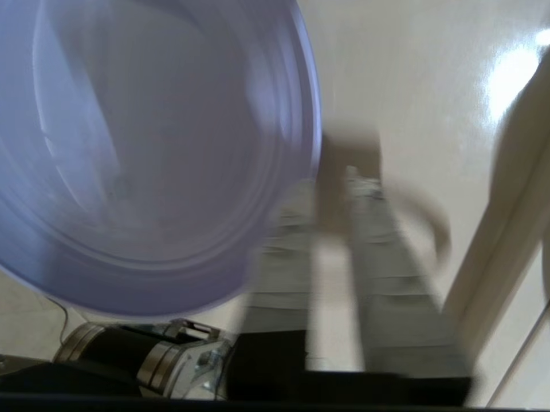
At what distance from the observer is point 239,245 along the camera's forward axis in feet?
0.57

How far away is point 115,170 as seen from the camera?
0.628ft

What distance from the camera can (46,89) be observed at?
0.593 ft

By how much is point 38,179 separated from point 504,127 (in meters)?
0.22

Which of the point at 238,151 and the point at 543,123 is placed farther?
the point at 238,151

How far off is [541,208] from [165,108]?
0.16 metres

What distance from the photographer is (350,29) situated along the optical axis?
137mm

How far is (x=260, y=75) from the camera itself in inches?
5.95

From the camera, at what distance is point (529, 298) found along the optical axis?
13.8 cm

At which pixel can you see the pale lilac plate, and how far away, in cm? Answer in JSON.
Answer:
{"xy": [103, 142], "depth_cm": 18.7}

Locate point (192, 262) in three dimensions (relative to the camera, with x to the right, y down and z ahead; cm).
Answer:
(-4.1, 2.9, 19.0)

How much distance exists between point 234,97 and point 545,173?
125 mm

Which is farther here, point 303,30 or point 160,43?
point 160,43

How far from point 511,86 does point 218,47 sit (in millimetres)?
116

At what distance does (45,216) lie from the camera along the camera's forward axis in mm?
198

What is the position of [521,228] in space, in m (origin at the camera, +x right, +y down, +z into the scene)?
(0.096, 0.009, 0.137)

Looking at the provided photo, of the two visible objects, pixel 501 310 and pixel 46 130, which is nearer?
pixel 501 310

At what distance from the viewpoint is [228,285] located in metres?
0.17
